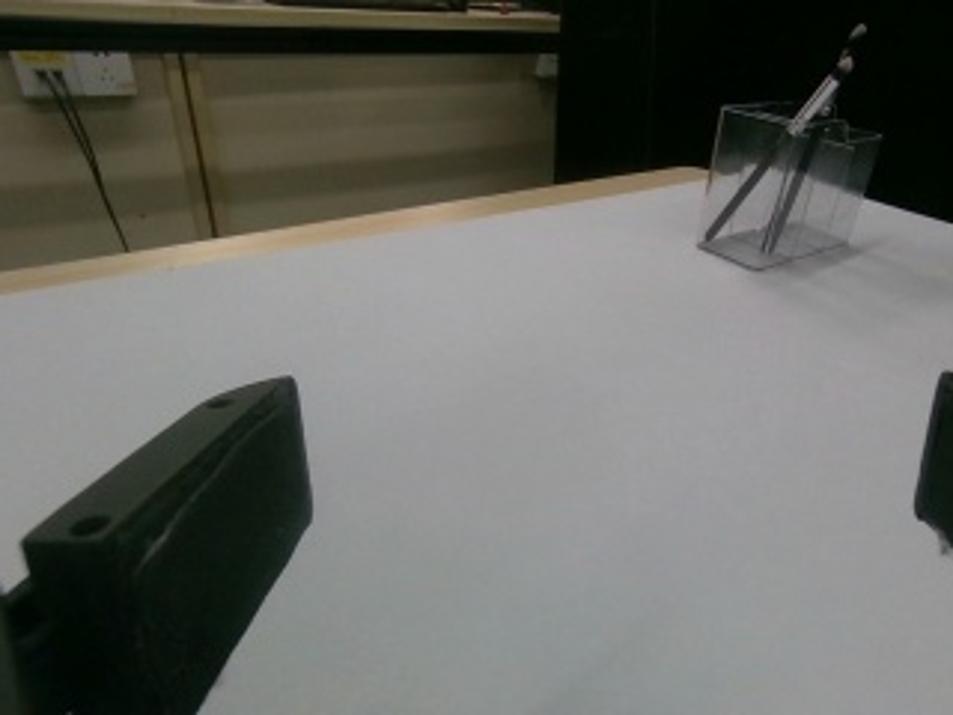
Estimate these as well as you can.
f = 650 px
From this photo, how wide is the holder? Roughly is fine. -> 4 inches.
